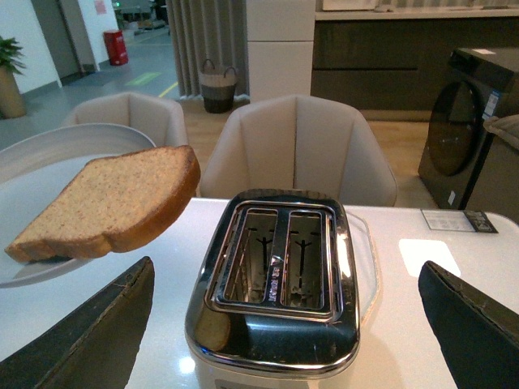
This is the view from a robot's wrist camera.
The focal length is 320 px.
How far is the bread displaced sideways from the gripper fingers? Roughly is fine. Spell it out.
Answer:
twelve centimetres left
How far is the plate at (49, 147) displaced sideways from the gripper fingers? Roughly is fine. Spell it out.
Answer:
twenty-four centimetres left
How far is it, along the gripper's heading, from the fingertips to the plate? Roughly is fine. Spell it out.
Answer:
twenty-six centimetres
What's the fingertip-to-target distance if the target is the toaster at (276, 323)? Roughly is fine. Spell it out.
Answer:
nineteen centimetres
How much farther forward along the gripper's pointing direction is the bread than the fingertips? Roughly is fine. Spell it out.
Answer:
thirteen centimetres
